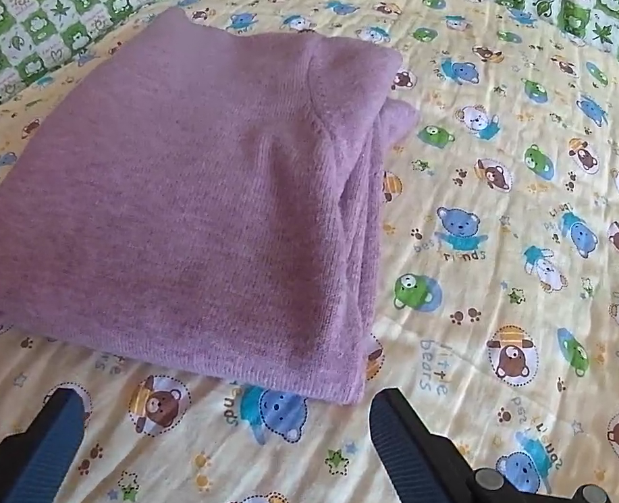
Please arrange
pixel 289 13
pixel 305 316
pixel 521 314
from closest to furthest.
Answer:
pixel 305 316, pixel 521 314, pixel 289 13

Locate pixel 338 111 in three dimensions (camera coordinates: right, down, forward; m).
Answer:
(0.018, -0.076, 0.217)

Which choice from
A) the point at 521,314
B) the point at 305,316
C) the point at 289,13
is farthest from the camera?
the point at 289,13

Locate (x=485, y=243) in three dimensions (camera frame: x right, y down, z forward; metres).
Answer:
(0.105, -0.006, 0.232)

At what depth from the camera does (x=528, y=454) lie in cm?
16.3

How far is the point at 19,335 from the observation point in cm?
18.7

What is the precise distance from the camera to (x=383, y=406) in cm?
10.4

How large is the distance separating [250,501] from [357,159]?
163 millimetres

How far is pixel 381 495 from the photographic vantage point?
0.492 ft

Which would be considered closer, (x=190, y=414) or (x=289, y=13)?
(x=190, y=414)

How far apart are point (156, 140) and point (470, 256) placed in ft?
0.590

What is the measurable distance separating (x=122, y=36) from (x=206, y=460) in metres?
0.468

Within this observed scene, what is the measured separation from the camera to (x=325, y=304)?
15.4cm

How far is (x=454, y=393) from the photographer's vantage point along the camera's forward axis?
18.1 cm

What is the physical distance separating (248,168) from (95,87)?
11.9 cm

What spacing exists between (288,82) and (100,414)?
0.219 meters

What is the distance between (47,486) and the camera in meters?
0.068

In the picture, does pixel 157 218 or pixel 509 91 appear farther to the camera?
pixel 509 91

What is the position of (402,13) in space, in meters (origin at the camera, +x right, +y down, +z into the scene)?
(0.105, -0.239, 0.368)

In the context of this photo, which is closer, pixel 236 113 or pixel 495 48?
pixel 236 113

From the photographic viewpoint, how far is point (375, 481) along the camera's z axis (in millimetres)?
154

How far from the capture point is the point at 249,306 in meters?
0.158

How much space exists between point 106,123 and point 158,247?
0.288 ft
